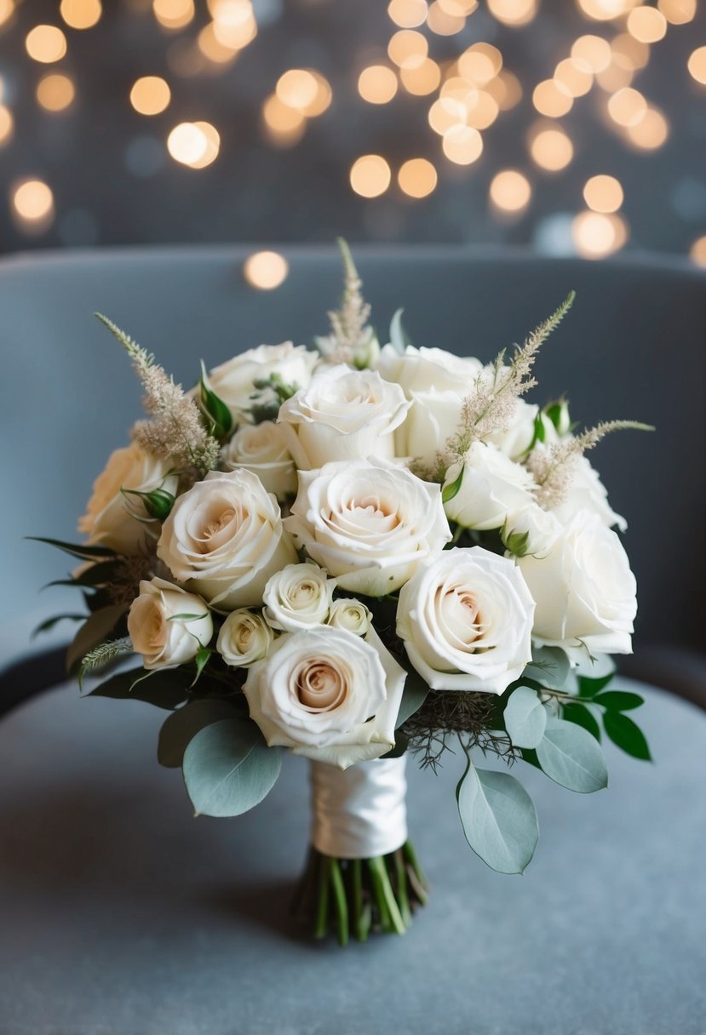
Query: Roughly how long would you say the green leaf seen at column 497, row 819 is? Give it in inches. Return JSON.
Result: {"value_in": 2.3}
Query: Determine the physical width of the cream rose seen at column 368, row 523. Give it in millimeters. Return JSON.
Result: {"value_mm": 70}
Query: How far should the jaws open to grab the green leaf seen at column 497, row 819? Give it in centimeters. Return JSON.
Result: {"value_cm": 3.5}
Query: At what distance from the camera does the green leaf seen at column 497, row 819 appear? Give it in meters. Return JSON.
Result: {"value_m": 0.676}
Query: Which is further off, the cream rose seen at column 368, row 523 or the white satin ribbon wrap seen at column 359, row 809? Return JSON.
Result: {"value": "white satin ribbon wrap"}
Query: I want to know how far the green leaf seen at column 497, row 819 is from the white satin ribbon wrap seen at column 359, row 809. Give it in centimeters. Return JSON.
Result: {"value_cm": 10.8}
